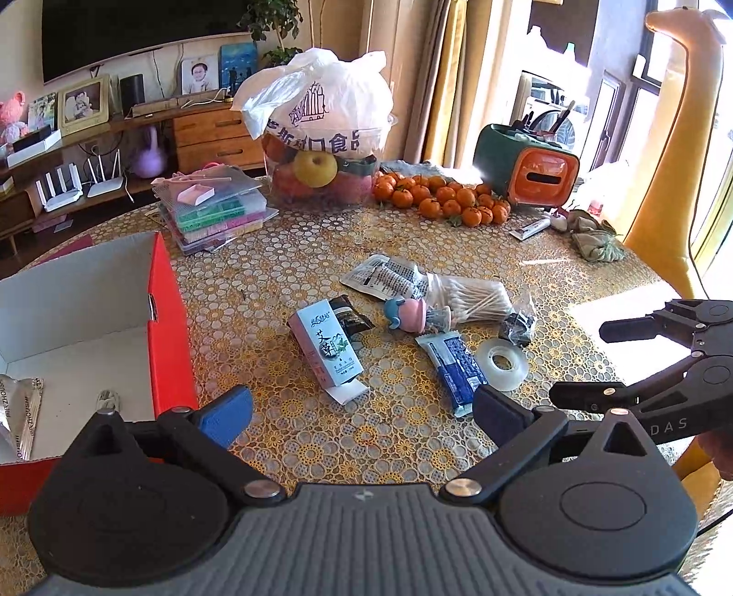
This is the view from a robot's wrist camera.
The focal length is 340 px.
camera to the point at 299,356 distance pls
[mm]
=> Approx. 326 mm.
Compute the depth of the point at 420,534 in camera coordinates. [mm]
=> Approx. 46 mm.
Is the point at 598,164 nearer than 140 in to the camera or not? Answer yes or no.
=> Yes.
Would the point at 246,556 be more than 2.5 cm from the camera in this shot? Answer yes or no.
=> Yes.
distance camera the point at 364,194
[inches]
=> Approx. 21.6 in.
